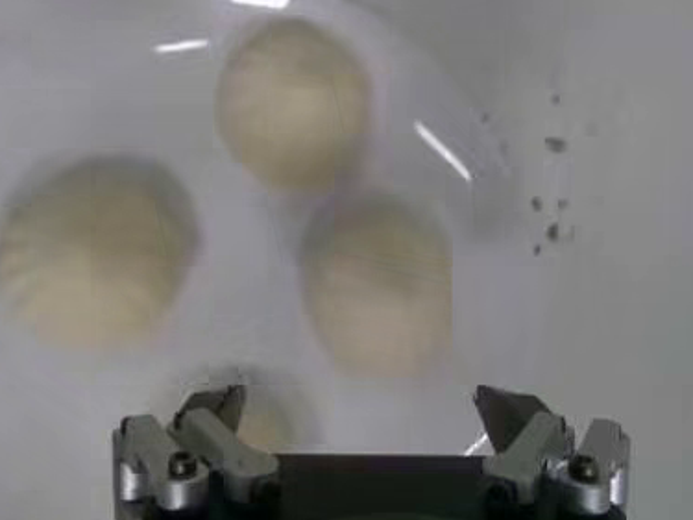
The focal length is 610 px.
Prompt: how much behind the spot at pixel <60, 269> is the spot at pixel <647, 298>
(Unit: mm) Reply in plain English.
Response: Estimated 89 mm.

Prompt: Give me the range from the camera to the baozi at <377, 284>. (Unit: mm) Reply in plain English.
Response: Maybe 325 mm.

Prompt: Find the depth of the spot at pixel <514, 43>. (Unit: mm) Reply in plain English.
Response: Approximately 365 mm.

